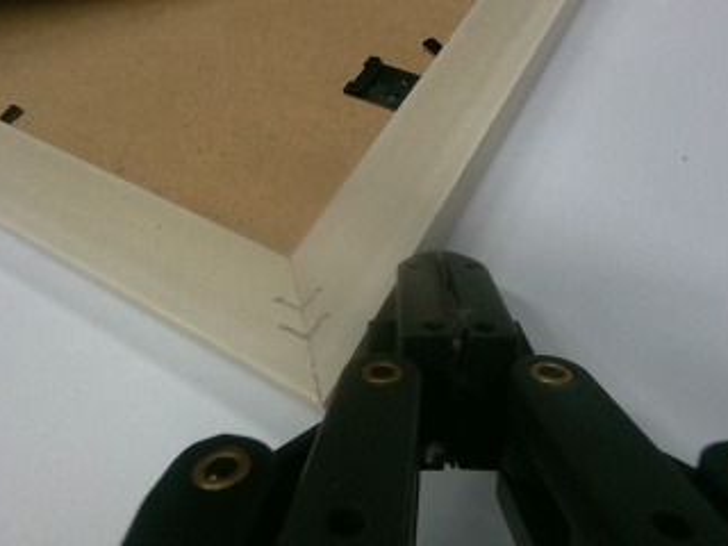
Say whether pixel (x=30, y=408) sits closer to the lens than pixel (x=442, y=426) does.
Options: No | Yes
Answer:
No
What's the camera depth reading for pixel (x=685, y=199)?
Options: 87 millimeters | 51 millimeters | 151 millimeters | 260 millimeters
Answer:
151 millimeters
Ranking pixel (x=644, y=48) and pixel (x=624, y=203) by distance from the camera, which comes out farther?
Options: pixel (x=644, y=48) | pixel (x=624, y=203)
Answer:
pixel (x=644, y=48)
Is pixel (x=178, y=180) less than 130 millimeters away from where the picture was taken?
Options: No | Yes
Answer:
No
